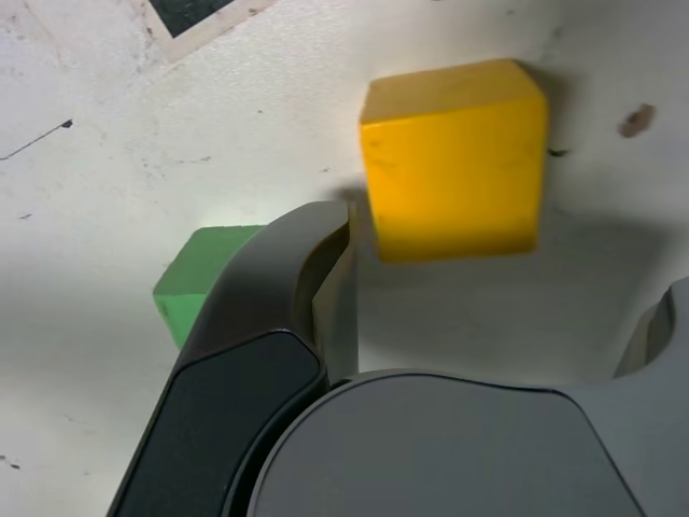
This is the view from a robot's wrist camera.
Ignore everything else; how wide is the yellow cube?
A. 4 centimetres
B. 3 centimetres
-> A. 4 centimetres
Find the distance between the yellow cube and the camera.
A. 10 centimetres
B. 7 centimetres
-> A. 10 centimetres
